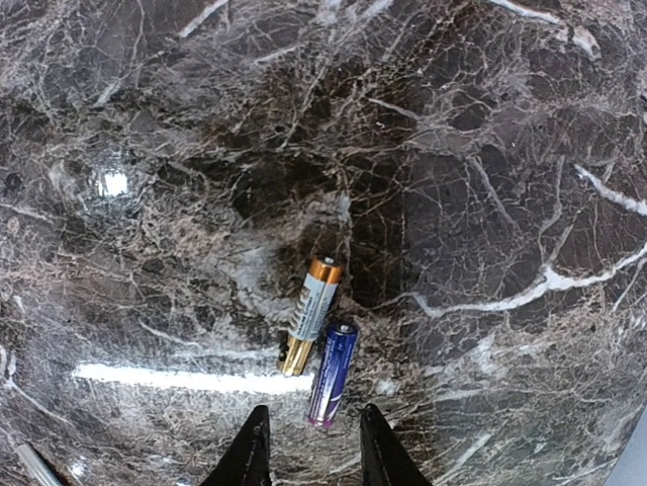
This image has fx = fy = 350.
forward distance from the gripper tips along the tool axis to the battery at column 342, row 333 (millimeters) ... 27
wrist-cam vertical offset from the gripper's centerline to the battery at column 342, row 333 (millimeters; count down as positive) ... -11
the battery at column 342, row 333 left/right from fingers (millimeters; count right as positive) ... 9
